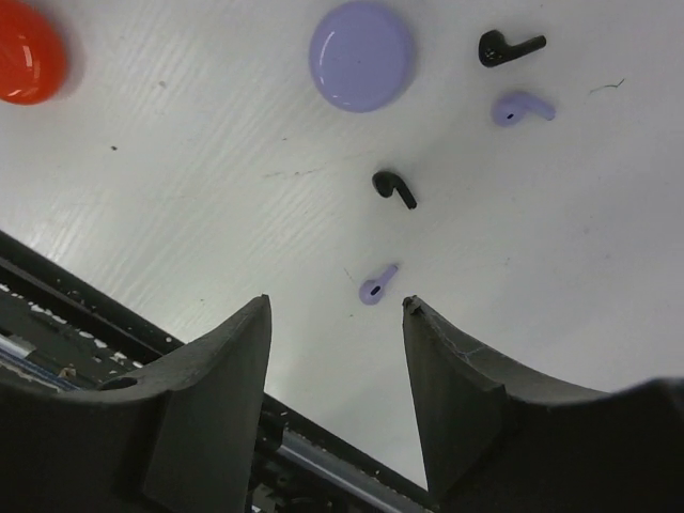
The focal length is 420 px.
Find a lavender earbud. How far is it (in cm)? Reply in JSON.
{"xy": [511, 107], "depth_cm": 21.3}
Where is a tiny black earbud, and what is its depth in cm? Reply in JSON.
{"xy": [497, 52], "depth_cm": 19.9}
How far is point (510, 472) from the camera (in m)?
0.062
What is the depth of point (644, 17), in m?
0.198
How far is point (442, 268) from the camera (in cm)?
27.1
